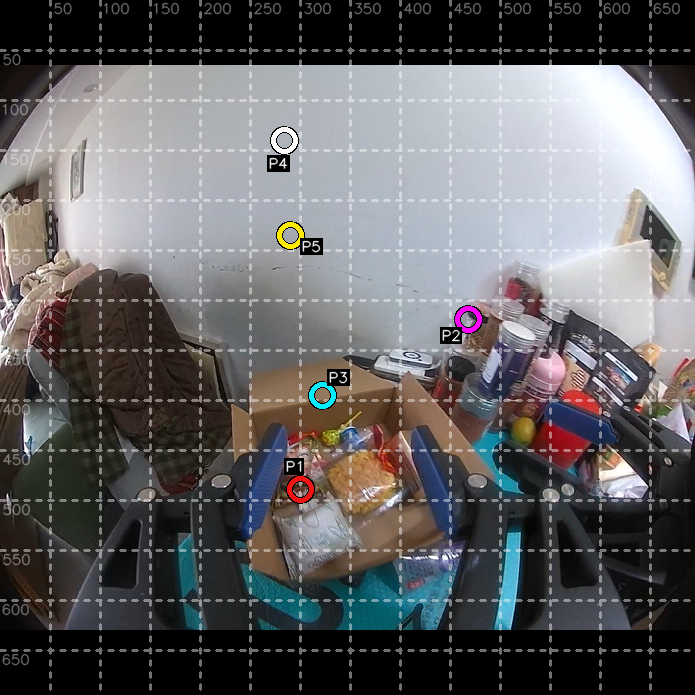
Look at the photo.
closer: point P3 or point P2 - point P3
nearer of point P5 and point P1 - point P1
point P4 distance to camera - 17 inches
